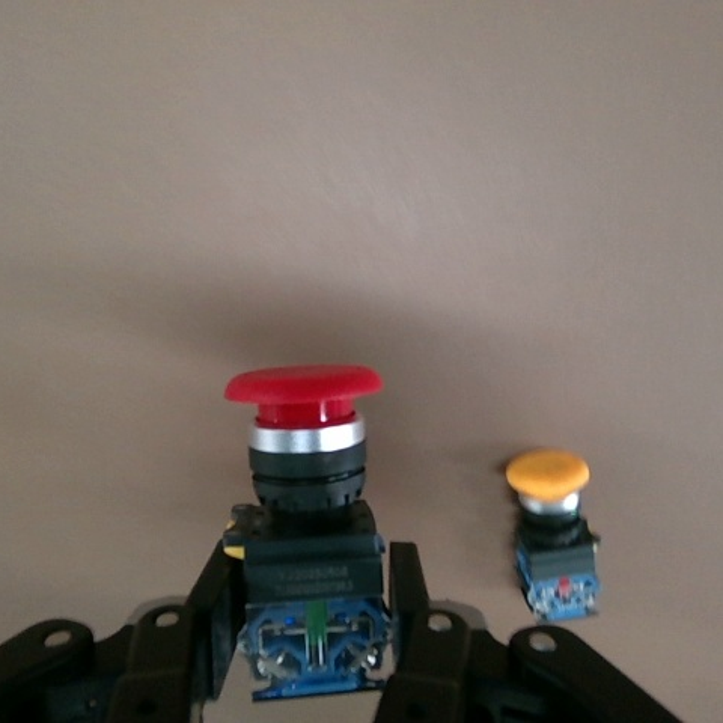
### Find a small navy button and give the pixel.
I don't see any small navy button in this image.

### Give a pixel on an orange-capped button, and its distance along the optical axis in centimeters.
(547,535), 29.0 centimeters

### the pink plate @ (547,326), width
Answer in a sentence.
I can't see the pink plate here.

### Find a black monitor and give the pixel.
I don't see the black monitor anywhere in the frame.

